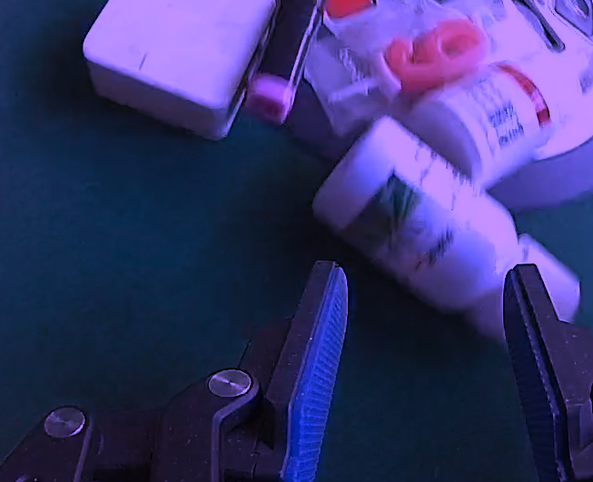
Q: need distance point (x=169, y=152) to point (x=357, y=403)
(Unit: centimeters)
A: Roughly 9.4 cm in a straight line.
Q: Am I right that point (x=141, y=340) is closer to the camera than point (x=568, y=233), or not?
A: yes
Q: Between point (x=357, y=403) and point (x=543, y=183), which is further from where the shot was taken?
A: It would be point (x=543, y=183).
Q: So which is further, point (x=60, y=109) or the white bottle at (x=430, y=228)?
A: Point (x=60, y=109) sits farther back.
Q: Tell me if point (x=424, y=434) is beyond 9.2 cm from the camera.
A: yes
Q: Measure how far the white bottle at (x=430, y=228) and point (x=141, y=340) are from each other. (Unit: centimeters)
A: roughly 8.7 cm
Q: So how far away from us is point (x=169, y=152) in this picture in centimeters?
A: 17.0 cm from the camera.
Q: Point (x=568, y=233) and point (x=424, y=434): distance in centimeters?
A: That's roughly 9.1 cm.
